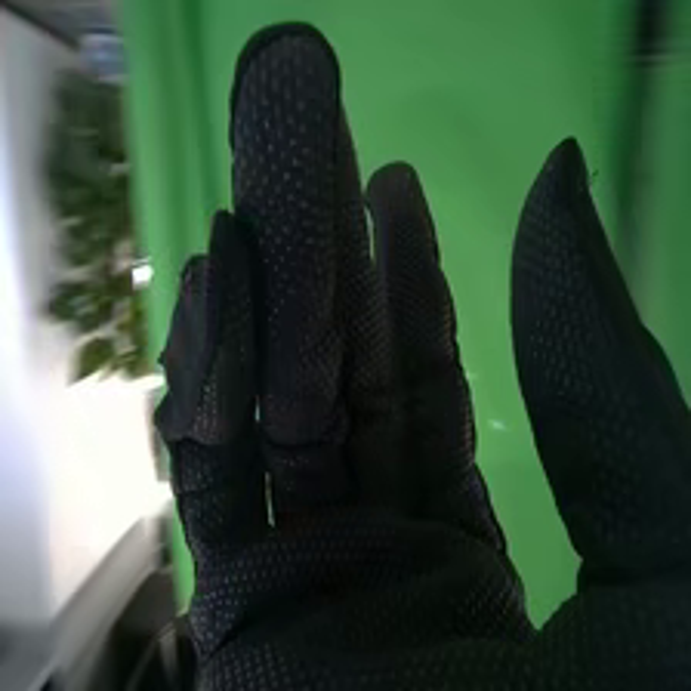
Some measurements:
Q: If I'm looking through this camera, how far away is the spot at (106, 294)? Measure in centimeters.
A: 265.2
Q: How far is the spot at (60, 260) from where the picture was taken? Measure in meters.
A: 2.478
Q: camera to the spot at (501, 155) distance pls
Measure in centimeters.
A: 105.0
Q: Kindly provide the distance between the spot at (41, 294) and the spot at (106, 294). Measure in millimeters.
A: 374
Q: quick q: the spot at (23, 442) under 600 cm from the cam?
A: Yes
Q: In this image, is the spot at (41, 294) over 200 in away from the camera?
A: No
